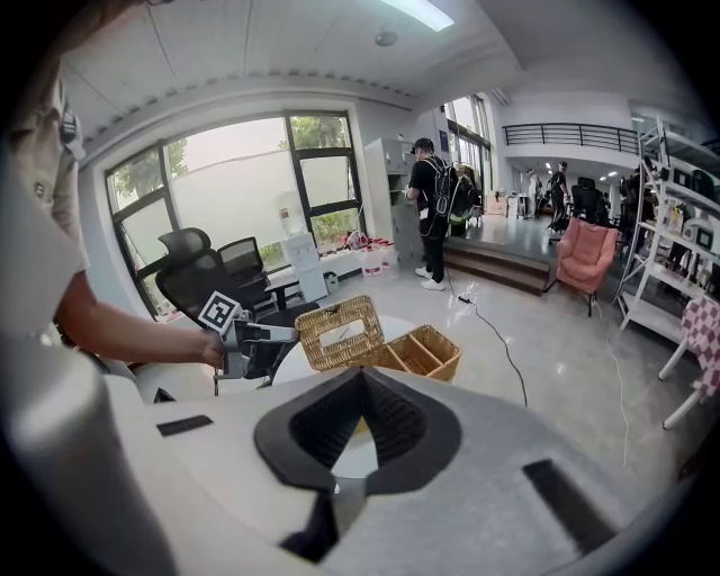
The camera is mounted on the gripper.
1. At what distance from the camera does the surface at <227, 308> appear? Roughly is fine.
0.3 m.
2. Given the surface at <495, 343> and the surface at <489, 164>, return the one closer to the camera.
The surface at <495, 343>, it seems.
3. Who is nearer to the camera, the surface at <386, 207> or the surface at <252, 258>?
The closer one is the surface at <252, 258>.
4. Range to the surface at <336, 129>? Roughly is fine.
That's 2.1 m.
